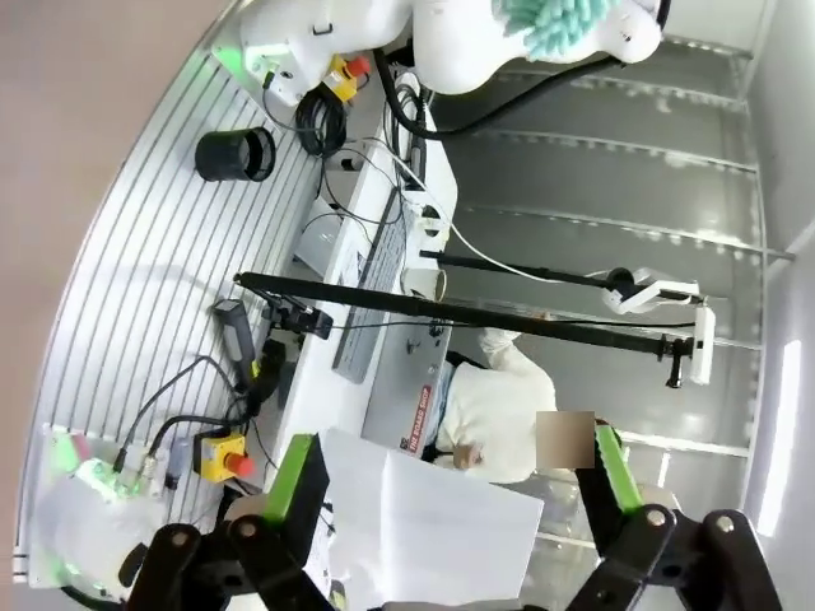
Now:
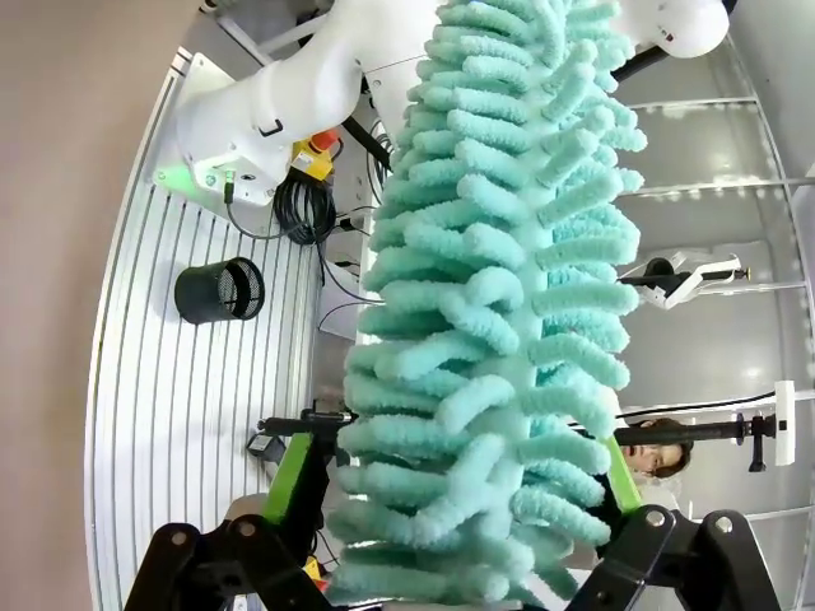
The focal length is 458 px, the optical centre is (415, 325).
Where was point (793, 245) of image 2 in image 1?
[758, 310]
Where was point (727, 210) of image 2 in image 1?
[702, 262]
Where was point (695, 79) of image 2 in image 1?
[704, 136]
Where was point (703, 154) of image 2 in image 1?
[692, 205]
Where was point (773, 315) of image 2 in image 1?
[723, 369]
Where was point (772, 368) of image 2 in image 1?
[711, 418]
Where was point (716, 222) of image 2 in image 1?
[688, 270]
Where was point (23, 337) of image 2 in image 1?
[78, 118]
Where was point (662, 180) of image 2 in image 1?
[647, 219]
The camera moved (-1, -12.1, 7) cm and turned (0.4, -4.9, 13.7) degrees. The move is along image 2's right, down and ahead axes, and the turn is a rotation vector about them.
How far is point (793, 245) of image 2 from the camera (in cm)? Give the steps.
In image 1: (758, 310)
Lens distortion: too large to triangulate
Depth ~ 195.8 cm
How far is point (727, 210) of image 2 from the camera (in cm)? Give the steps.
In image 1: (702, 262)
Lens distortion: too large to triangulate
Depth ~ 212.3 cm
